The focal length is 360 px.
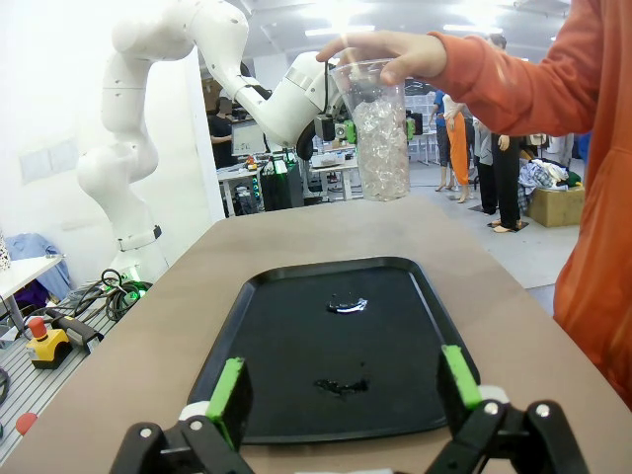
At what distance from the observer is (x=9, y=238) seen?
198.2 cm

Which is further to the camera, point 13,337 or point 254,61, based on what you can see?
point 254,61

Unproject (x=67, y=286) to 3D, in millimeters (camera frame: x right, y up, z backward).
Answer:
(-1606, -255, -2017)

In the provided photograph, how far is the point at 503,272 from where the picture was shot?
429 millimetres

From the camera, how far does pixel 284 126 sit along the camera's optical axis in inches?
22.31

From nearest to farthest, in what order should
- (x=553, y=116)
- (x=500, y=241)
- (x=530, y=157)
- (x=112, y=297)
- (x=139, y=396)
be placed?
(x=139, y=396)
(x=553, y=116)
(x=112, y=297)
(x=500, y=241)
(x=530, y=157)

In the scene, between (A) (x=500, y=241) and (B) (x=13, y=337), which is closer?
(B) (x=13, y=337)

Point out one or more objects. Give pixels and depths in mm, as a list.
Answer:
- tray (297, 394): 298 mm
- cup (379, 132): 342 mm

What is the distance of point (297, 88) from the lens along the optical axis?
1.744 ft

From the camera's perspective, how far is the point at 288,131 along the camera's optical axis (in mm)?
569

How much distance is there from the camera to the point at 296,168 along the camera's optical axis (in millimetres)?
3407

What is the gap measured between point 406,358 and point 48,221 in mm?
2523

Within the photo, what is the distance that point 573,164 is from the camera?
13.478 ft

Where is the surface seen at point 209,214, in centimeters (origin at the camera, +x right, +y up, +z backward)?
(-54.3, 18.5, -191.7)

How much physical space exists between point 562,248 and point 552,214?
1.790 ft

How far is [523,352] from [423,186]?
15.744 feet

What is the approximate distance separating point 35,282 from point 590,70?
2.659 m

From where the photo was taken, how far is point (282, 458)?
23.3 cm
